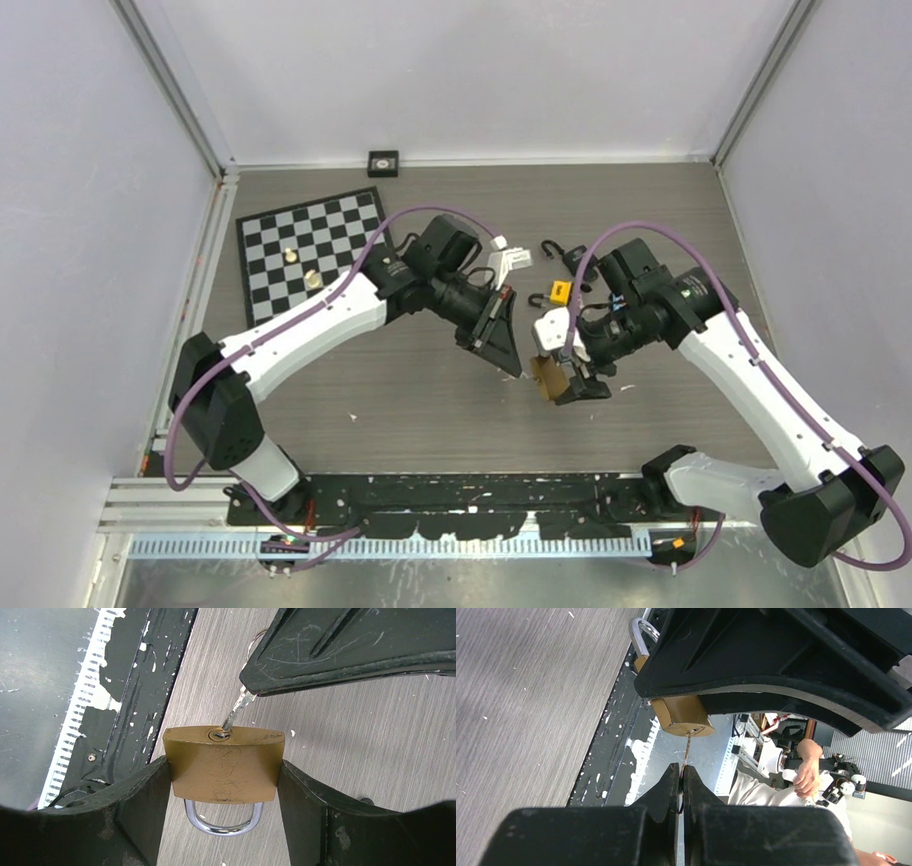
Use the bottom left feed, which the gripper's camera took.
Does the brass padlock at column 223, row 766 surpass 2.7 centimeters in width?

yes

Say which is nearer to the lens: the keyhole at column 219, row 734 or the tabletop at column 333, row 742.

keyhole

